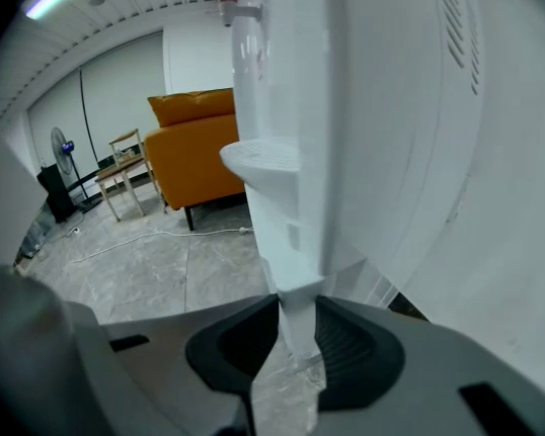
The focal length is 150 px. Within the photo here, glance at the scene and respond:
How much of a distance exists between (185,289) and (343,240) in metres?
0.644

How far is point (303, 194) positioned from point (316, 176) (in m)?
0.016

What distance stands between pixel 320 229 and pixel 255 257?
59.5cm

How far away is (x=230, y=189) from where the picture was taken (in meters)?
0.815

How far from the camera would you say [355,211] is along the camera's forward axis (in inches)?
2.38

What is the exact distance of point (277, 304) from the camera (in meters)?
0.096

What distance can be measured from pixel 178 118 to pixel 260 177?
750mm

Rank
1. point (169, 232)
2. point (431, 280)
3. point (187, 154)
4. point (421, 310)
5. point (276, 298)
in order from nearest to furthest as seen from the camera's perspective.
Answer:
1. point (276, 298)
2. point (431, 280)
3. point (421, 310)
4. point (187, 154)
5. point (169, 232)

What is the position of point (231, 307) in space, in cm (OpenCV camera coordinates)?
(-2.4, 4.9, 7.9)

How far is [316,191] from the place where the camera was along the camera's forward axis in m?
0.061

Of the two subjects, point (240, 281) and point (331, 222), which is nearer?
point (331, 222)

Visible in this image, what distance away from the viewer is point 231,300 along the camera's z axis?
1.569ft

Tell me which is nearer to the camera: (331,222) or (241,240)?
(331,222)

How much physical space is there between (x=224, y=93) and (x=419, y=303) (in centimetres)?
103.3

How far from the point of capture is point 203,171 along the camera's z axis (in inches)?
28.14

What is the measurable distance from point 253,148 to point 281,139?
1.32 inches

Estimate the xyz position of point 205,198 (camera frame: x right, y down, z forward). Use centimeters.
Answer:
(-35.7, -10.1, 79.4)

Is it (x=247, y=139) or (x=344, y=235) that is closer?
(x=344, y=235)

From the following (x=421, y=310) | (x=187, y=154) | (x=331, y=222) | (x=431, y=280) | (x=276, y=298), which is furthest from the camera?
(x=187, y=154)

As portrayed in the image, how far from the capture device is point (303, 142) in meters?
0.058

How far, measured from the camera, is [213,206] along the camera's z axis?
41.75 inches

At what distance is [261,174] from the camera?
0.316 ft

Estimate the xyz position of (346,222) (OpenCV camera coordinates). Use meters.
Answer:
(0.032, 0.002, 0.062)
